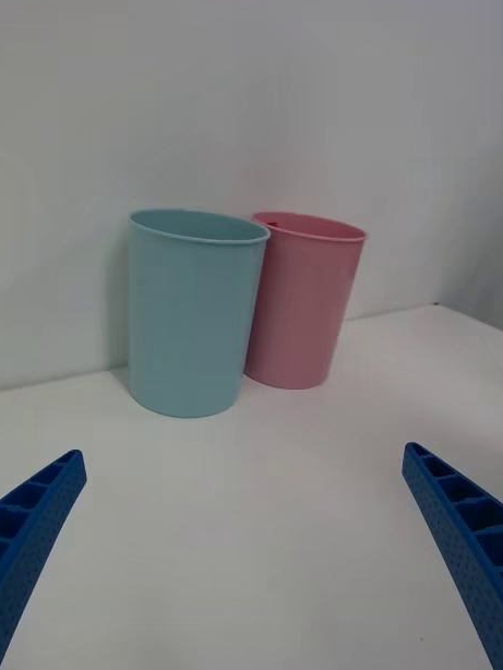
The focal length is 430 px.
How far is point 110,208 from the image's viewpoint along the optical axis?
0.51 m

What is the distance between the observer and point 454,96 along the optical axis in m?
0.80

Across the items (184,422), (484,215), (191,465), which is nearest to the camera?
(191,465)

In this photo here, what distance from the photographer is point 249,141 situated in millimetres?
585

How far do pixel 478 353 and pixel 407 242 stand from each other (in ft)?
0.87

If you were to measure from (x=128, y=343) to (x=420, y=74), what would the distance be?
2.156 feet

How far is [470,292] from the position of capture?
115.8cm

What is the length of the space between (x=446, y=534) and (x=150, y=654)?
0.25 meters

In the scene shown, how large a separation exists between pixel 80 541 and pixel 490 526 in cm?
31.9

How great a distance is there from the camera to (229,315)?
47.9cm

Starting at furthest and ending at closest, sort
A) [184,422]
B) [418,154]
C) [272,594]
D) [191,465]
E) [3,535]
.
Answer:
[418,154] > [184,422] > [191,465] > [272,594] > [3,535]

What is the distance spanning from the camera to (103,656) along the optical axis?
0.863ft

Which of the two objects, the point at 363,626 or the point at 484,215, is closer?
the point at 363,626

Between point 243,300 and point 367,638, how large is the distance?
326mm

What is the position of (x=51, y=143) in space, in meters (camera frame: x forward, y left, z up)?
(0.446, 0.209, 0.201)

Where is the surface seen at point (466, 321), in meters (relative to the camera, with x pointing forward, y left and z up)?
(0.997, -0.500, 0.032)

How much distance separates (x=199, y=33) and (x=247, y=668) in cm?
60.2

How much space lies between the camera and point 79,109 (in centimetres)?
44.8

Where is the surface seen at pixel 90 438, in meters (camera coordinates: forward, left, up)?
(0.450, 0.171, -0.109)

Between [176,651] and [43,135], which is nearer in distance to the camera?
[176,651]

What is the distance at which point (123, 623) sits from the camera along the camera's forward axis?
0.927 ft

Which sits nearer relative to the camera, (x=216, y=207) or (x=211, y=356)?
(x=211, y=356)

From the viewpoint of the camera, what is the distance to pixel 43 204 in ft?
1.52
